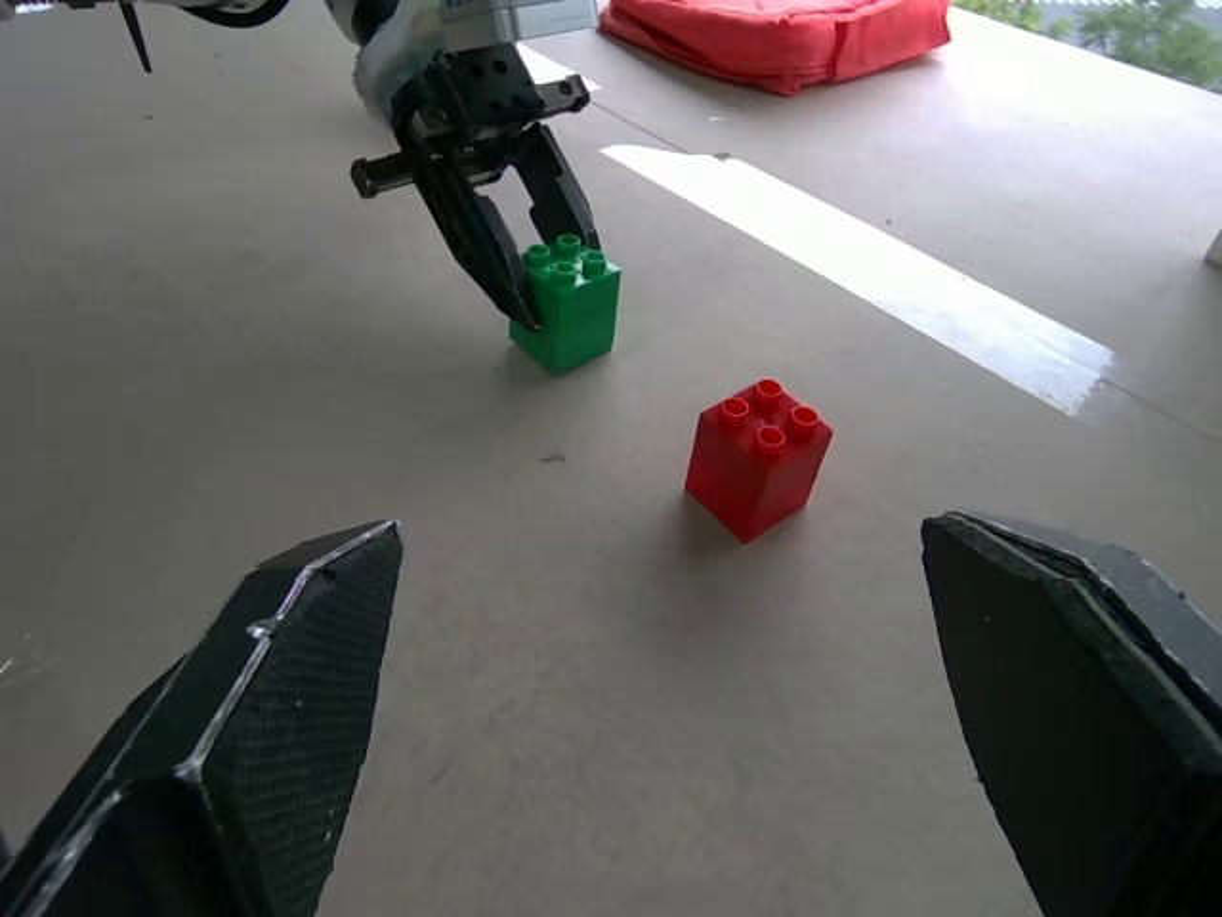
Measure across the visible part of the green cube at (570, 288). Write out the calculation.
Physical span ≈ 5.3 cm
Opposite edges: (554, 373), (580, 240)
Apparent span = √((580 − 554)² + (373 − 240)²) = 136 px
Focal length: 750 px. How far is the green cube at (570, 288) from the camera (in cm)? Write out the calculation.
Distance = focal length × physical span ÷ apparent span = 750 × 5.3 ÷ 136 = 29.2 cm
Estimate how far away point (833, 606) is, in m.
0.23
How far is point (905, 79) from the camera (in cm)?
55.3
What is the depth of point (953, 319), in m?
0.34
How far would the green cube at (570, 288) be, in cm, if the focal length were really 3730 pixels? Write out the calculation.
Distance = focal length × physical span ÷ apparent span = 3730 × 5.3 ÷ 136 = 145.4 cm
